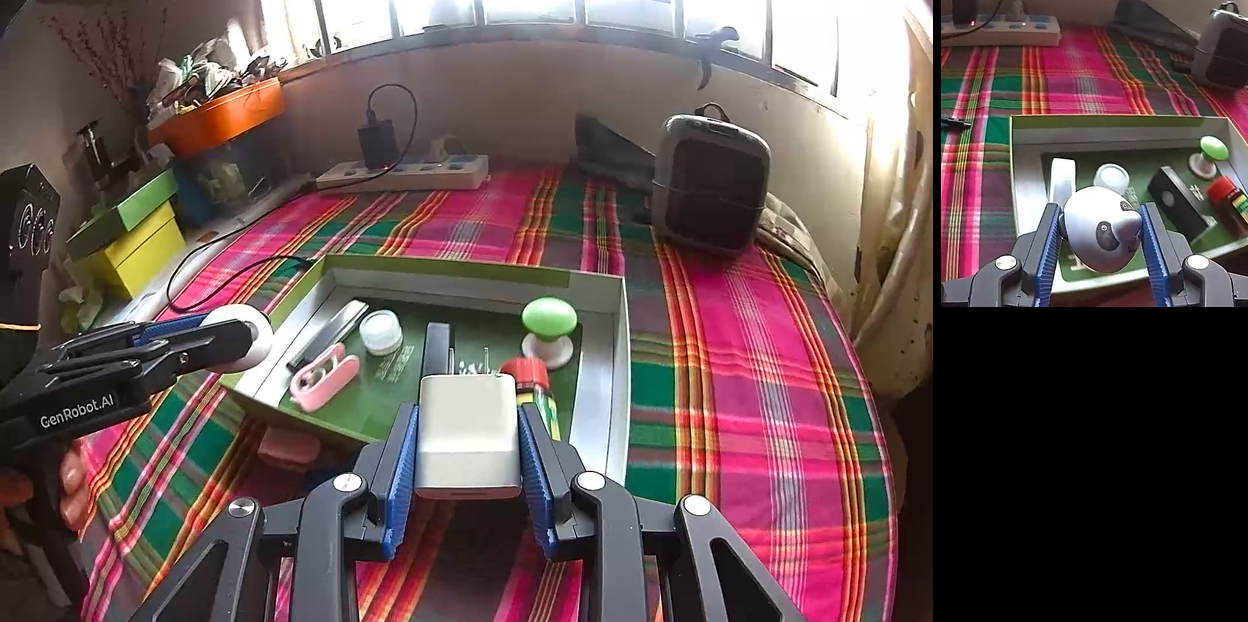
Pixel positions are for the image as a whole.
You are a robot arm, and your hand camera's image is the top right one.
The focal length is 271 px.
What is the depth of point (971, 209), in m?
0.188
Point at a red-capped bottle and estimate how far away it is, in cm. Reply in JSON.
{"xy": [1233, 204], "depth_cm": 21.3}
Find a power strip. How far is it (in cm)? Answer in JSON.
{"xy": [982, 34], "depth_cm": 35.6}
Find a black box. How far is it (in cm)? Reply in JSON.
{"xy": [1175, 203], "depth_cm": 21.2}
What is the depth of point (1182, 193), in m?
0.208
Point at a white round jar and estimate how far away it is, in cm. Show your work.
Location: (1111, 176)
Endpoints: (1095, 171), (1128, 183)
Size in the image = √((1128 − 1095)² + (183 − 171)²) = 35 px
Real size ≈ 2.8 cm
Distance = focal length × real size / size in the image = 271 × 2.8 / 35 = 21.7 cm
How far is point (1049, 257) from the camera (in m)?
0.086
